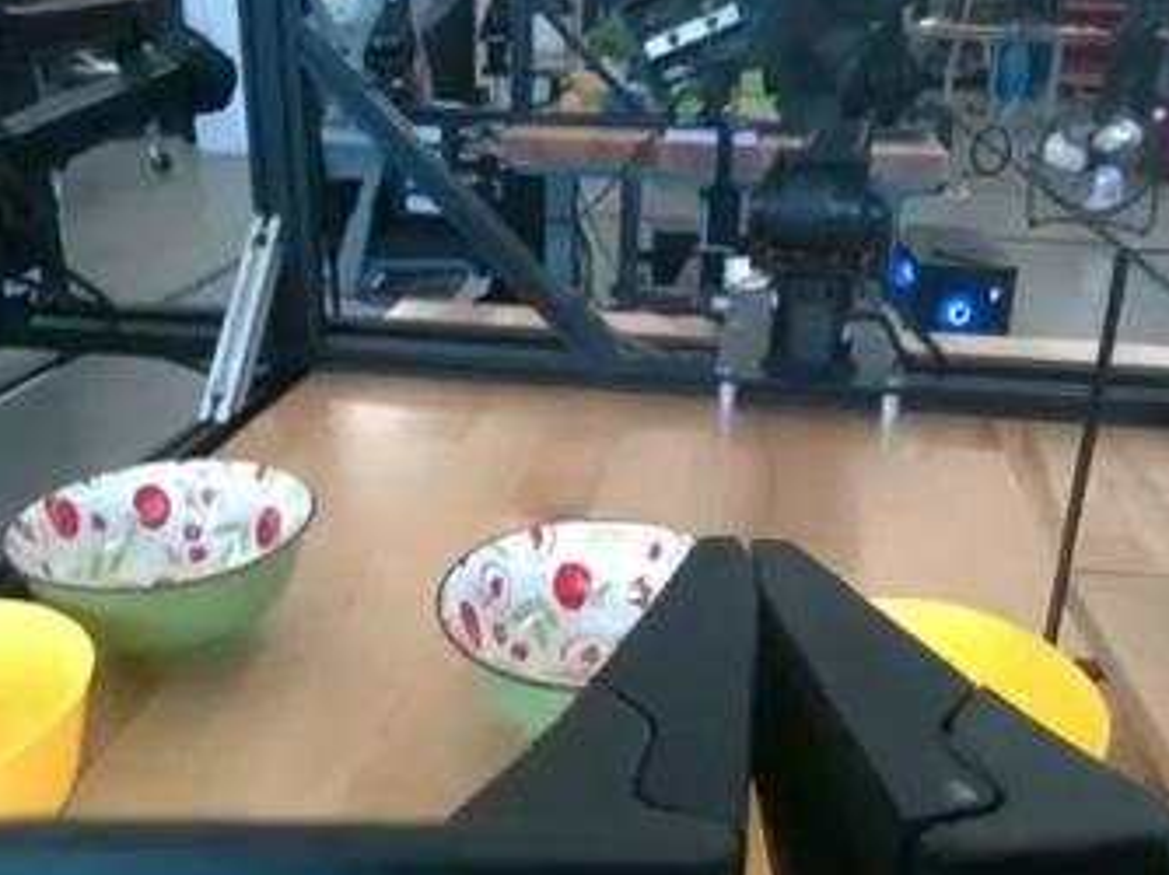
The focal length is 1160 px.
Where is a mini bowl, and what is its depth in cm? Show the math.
Position in the image: (1002, 656)
Opposite edges: (910, 599), (1109, 724)
Apparent size = √((1109 − 910)² + (724 − 599)²) = 235 px
Physical size ≈ 8.9 cm
Distance from the camera = focal length × physical size ÷ apparent size = 1160 × 8.9 ÷ 235 = 43.9 cm
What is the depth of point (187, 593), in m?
0.48
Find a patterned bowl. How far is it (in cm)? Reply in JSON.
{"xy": [155, 547], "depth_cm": 57.7}
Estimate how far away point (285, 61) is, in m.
0.86
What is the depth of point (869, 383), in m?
0.83
